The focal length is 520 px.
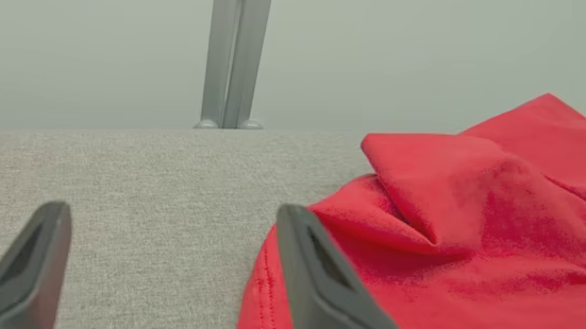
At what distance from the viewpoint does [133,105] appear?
0.708 m

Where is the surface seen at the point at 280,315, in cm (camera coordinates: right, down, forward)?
(-0.6, 6.9, 23.9)

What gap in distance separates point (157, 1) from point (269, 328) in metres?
0.532

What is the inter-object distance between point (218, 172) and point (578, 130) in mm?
256

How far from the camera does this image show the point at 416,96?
856 millimetres

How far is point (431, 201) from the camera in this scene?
29.1 cm

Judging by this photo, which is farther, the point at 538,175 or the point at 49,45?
the point at 49,45

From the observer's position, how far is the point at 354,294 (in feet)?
0.285

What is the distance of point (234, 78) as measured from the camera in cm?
74.3

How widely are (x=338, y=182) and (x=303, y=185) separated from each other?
2.7 centimetres

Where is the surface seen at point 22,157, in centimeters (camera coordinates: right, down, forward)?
(-18.8, -0.7, 33.7)

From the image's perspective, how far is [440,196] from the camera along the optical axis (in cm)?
29.5

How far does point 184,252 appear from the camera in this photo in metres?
0.280

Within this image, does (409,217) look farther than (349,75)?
No

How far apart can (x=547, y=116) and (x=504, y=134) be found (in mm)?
50

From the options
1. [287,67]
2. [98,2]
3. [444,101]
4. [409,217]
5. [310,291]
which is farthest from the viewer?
[444,101]

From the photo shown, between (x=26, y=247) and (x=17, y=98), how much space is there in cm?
65.7

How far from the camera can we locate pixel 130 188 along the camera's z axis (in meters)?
0.324

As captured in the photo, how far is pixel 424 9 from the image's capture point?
2.587ft

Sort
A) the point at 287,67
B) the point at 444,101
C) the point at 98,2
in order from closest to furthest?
the point at 98,2 → the point at 287,67 → the point at 444,101

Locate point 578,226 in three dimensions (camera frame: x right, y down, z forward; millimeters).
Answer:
(152, 35, 327)

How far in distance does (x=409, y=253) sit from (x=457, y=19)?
0.599 meters
